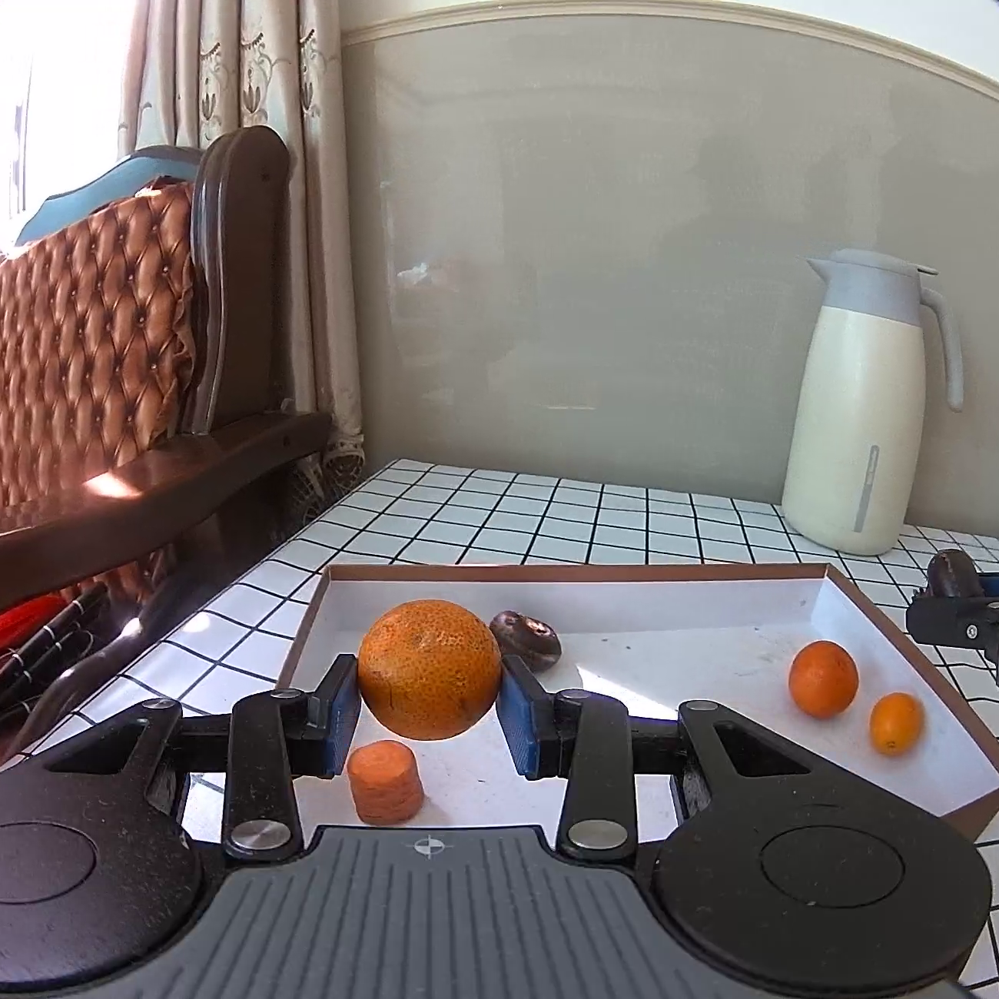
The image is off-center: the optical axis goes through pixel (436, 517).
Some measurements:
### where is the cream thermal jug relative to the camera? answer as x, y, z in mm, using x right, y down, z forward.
(362, -48, 396)

